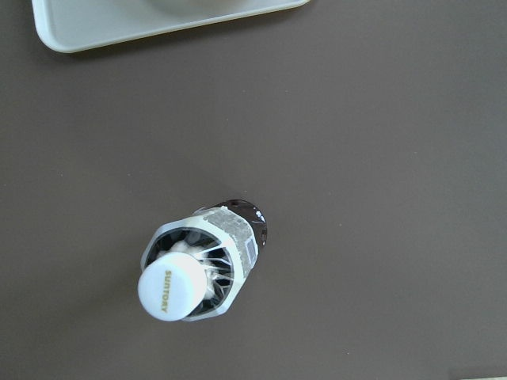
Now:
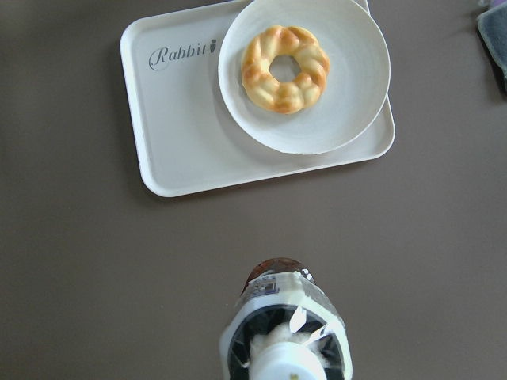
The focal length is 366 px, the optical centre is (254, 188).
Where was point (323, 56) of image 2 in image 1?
out of view
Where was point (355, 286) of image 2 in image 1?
[270, 158]
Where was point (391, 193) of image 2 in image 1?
[320, 49]
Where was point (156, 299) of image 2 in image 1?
[56, 167]
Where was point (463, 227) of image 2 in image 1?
[407, 92]
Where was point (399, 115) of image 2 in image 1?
out of view
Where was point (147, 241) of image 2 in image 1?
[46, 103]
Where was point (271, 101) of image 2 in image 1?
out of view
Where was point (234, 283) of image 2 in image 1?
[137, 151]
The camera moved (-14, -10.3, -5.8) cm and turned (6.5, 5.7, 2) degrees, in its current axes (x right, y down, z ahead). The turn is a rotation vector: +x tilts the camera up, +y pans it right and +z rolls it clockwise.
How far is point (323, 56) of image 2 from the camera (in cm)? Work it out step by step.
Same point in image 1: out of view, so can't triangulate
Depth ~ 43.2 cm
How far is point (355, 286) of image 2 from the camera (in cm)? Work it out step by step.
Same point in image 1: (270, 158)
Lens distortion: small
Without the rotation = (270, 158) rotated by (-6.5, -5.7, -2) degrees = (233, 200)
Shift in x = 233 - 355 = -122 px
Pixels from centre = 233 - 254 = -21 px
Depth = (focal length * move right - pixels from centre * move ahead) / shift = (366 * (-14) - (-21) * (-5.8)) / (-122) = (-5124 - 121.8) / (-122) = -5245.8 / (-122) = 43.0 cm
